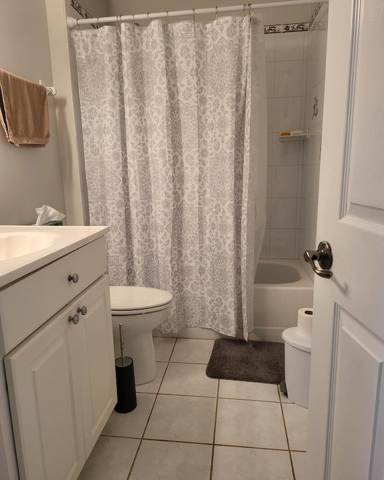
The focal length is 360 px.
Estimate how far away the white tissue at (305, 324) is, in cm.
168.3
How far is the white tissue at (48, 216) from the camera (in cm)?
181.6
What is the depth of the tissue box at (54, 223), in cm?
182.3
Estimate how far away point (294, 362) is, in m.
1.683
